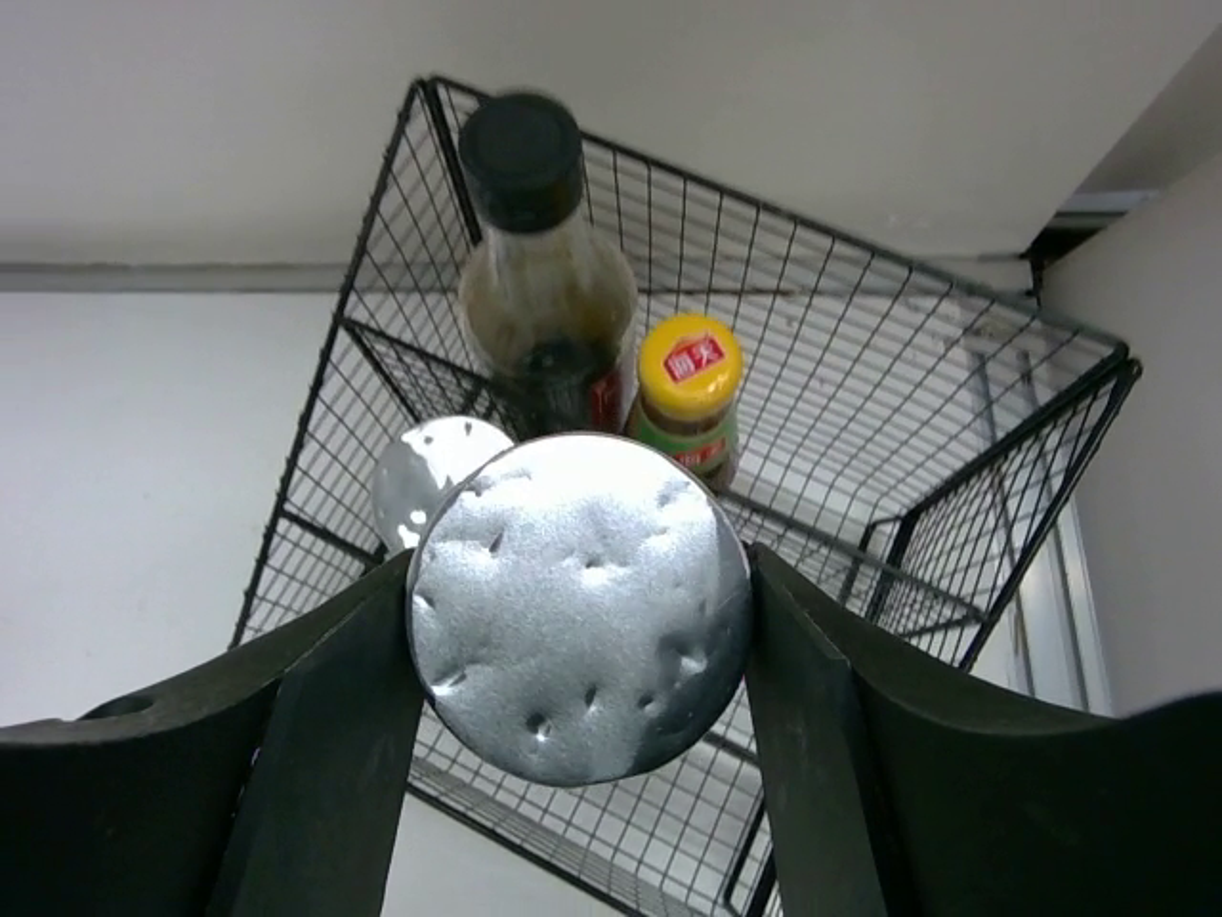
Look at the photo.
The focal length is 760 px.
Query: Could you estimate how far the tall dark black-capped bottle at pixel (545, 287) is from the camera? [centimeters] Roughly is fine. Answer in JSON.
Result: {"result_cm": 24}
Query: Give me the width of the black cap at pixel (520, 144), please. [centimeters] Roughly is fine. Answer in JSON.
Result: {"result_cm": 3}
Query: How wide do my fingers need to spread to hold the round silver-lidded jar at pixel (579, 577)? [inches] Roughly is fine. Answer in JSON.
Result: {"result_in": 2}
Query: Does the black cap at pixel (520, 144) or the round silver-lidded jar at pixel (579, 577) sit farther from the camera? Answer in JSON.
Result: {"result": "black cap"}
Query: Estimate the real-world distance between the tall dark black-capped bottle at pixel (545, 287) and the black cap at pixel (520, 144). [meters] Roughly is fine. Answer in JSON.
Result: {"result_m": 0.06}
